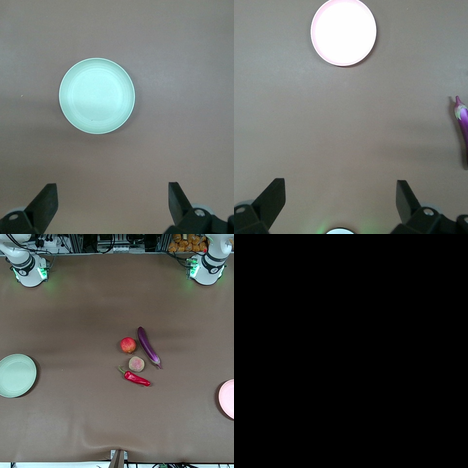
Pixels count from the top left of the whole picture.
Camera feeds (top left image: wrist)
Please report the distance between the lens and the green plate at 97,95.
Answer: 58 centimeters
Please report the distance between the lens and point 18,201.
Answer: 64 centimeters
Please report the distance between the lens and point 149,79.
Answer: 58 centimeters
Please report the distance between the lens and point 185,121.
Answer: 59 centimeters
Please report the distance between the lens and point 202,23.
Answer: 55 centimeters
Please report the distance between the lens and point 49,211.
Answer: 14 centimeters
